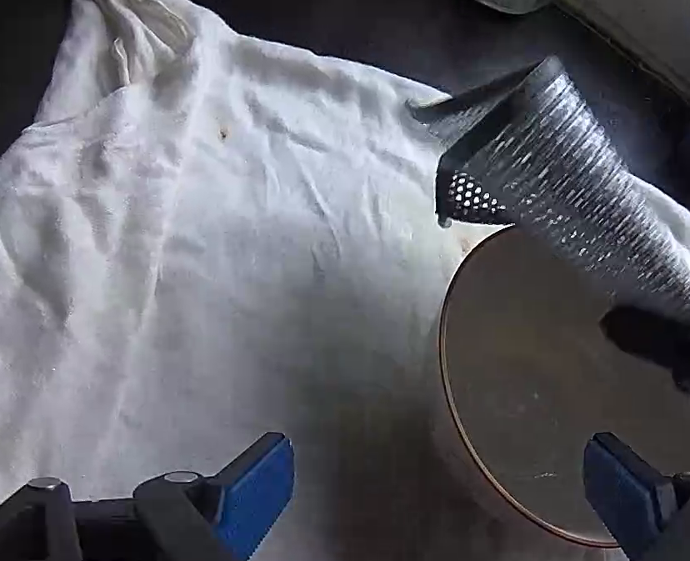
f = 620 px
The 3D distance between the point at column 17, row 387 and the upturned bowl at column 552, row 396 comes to 17 cm.
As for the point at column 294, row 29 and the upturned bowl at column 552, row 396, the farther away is the point at column 294, row 29.
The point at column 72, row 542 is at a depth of 8 cm.
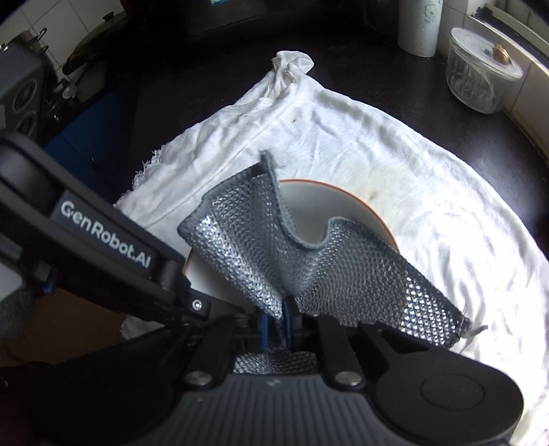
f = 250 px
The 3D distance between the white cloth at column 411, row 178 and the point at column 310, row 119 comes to 12 cm.
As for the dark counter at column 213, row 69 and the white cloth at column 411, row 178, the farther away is the dark counter.
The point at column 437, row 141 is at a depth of 21 cm.
